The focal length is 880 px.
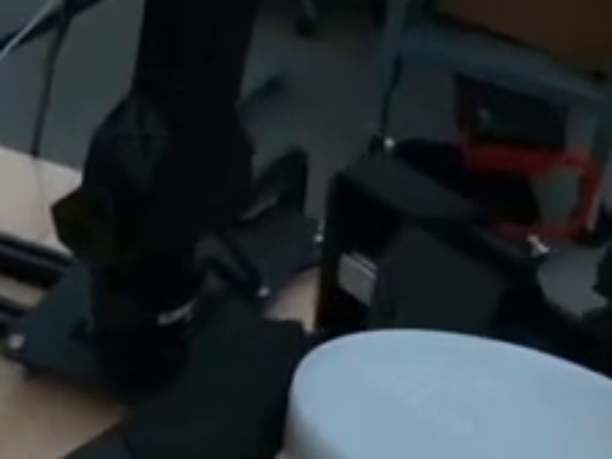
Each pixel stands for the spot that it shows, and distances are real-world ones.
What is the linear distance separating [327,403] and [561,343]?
0.097m

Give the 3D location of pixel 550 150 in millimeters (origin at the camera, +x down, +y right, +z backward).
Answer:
(-201, 626, -2186)

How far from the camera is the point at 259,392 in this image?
0.287ft

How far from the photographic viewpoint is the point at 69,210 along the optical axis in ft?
1.574

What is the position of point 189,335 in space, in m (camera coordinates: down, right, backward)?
(0.062, -0.067, -0.533)

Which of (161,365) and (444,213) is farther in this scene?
(161,365)

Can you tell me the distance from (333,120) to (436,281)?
7.881 ft

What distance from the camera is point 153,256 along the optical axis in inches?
18.81

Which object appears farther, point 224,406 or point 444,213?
point 444,213

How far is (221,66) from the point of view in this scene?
1.383 ft

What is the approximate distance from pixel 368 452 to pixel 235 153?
0.388m

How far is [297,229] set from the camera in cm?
62.8

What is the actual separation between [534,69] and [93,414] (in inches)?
71.41

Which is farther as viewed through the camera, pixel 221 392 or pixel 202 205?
pixel 202 205

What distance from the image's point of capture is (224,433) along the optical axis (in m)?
0.078

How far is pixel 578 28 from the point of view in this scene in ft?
6.970

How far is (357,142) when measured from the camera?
247.4 centimetres

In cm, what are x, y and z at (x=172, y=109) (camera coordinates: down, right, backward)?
(-5.6, -6.1, -42.2)

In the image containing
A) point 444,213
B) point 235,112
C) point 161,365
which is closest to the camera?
point 444,213

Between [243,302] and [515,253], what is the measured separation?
1.281 ft

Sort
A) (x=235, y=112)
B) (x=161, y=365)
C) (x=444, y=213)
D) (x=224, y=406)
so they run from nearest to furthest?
(x=224, y=406) < (x=444, y=213) < (x=235, y=112) < (x=161, y=365)

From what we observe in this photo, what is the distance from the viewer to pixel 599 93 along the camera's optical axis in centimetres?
206.7

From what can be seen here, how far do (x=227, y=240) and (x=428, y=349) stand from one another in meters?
0.475
